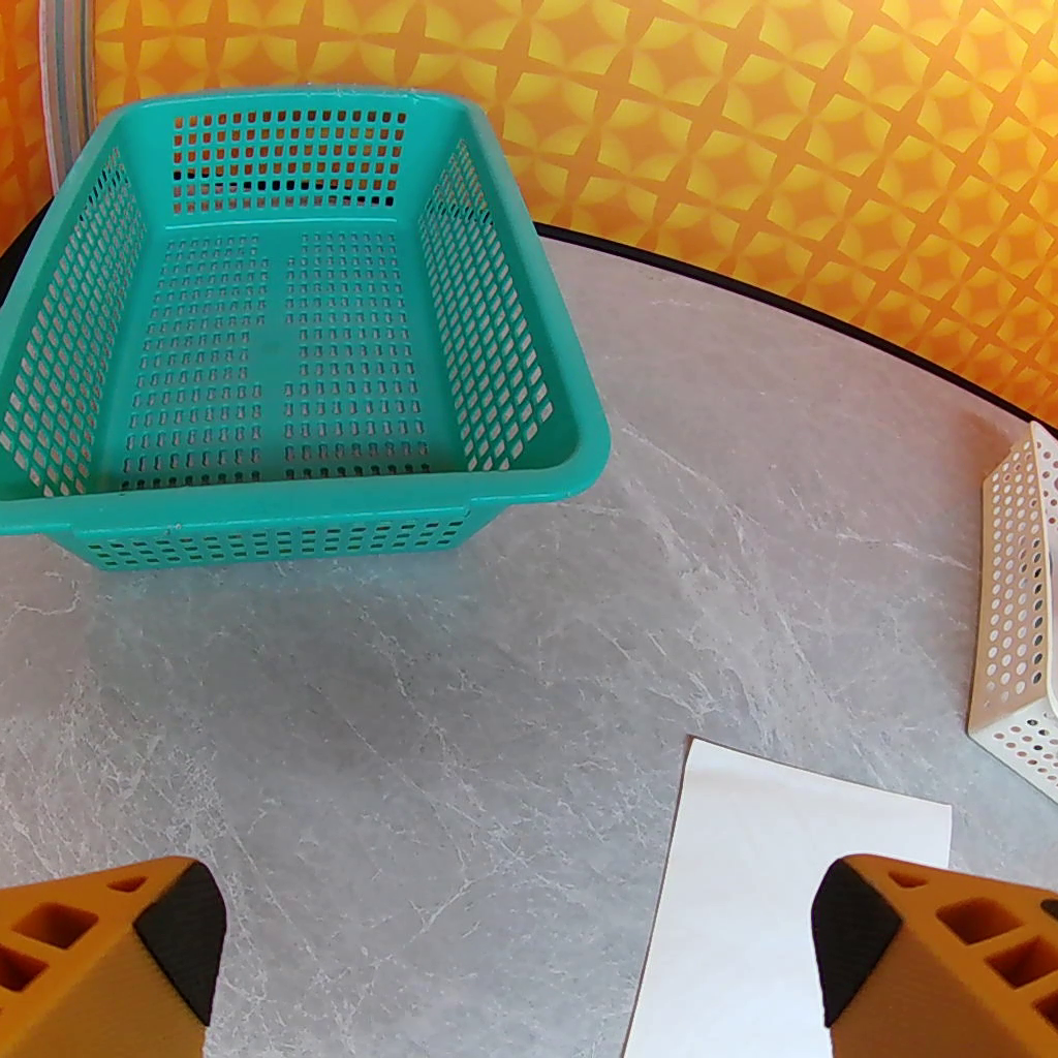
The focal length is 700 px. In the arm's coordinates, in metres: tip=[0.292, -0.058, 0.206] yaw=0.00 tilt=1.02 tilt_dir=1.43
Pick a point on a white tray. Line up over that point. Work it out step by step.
White tray: pixel (1045, 714)
Going straight down, the gripper lands at: (366, 902)
Gap right in the image ≈ 0.373 m
Gap up in the image ≈ 0.055 m
Image right, in the arm's axes = (cos(yaw), sin(yaw)) = (cos(0.00), sin(0.00)) = (1.000, 0.000)
Image up, in the arm's axes = (-sin(yaw), cos(yaw)) = (0.000, 1.000)
Move = gap right × image right + gap up × image up = 0.373 × (1.000, 0.000) + 0.055 × (0.000, 1.000) = (0.373, 0.055) m
Target = tip + move = (0.292, -0.058) + (0.373, 0.055) = (0.665, -0.003) m
Distance to move = √(0.373² + 0.055²) = 0.377 m
Lined up already (within 0.02 m)? 0.377 ≥ 0.02, so no
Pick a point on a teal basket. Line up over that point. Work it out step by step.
Teal basket: pixel (282, 329)
Going straight down, the gripper lands at: (366, 902)
Gap right in the image ≈ -0.074 m
Gap up in the image ≈ 0.311 m
Image right, in the arm's axes = (cos(yaw), sin(yaw)) = (cos(0.00), sin(0.00)) = (1.000, 0.000)
Image up, in the arm's axes = (-sin(yaw), cos(yaw)) = (0.000, 1.000)
Move = gap right × image right + gap up × image up = -0.074 × (1.000, 0.000) + 0.311 × (0.000, 1.000) = (-0.074, 0.311) m
Target = tip + move = (0.292, -0.058) + (-0.074, 0.311) = (0.218, 0.253) m
Distance to move = √((-0.074)² + 0.311²) = 0.320 m
Lined up already (within 0.02 m)? 0.320 ≥ 0.02, so no
